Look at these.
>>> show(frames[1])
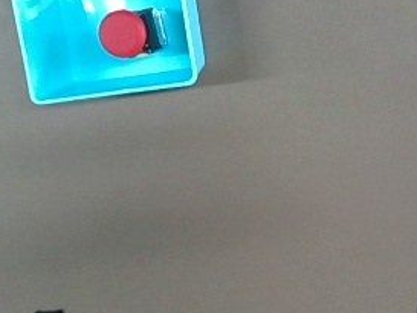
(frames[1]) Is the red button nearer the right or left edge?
left

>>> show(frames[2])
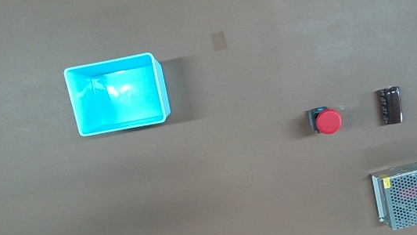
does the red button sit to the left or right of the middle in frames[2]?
right

